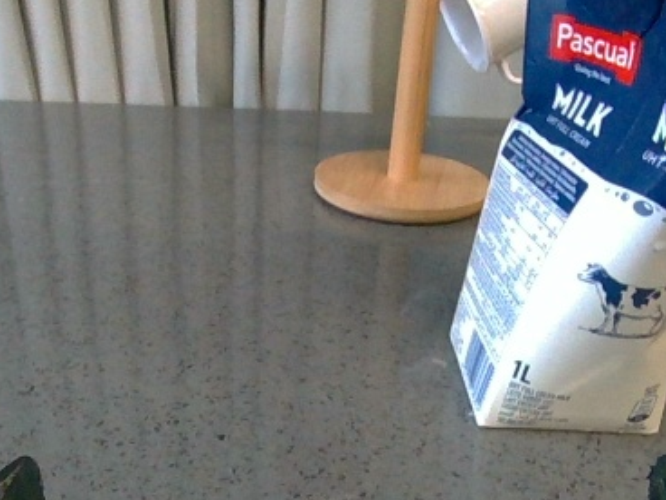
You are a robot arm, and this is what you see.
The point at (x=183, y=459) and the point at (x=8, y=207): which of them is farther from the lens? the point at (x=8, y=207)
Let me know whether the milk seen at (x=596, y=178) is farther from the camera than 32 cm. no
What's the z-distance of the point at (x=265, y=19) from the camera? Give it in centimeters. 70.5 cm
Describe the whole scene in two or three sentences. A blue and white carton stands on the right side of a speckled grey countertop. Behind it are a round wooden base with an upright post and a white mug hanging at an angle. Pale, pleated curtains run along the back, and dark gripper tips show in the bottom corners.
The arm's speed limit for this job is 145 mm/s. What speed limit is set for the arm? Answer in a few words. 145 mm/s
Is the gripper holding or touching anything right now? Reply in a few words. No, nothing.
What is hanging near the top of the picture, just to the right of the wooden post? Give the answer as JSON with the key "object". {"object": "white mug"}
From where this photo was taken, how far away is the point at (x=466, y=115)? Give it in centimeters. 76.9 cm
